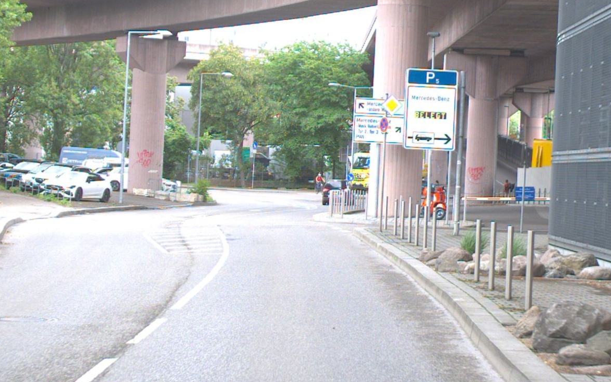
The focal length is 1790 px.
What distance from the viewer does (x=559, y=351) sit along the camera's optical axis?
587 inches

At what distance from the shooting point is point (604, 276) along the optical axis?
28308 mm

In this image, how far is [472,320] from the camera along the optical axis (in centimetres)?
2024

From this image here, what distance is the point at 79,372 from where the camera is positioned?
1435cm

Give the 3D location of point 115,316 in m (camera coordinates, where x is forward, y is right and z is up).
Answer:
(19.92, -2.11, -1.39)

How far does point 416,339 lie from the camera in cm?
1790

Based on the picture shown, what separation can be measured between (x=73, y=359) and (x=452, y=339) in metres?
4.35

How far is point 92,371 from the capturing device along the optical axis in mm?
14369

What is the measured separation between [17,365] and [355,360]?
9.54 feet

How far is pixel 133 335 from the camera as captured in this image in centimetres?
1793

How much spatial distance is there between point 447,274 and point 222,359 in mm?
12229

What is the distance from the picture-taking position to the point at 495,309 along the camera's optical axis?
19980mm

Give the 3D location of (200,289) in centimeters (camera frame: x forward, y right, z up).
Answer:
(2511, -148, -138)

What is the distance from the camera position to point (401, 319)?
20.5 m

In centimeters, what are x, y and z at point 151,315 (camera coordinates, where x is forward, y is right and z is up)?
(1999, -172, -139)
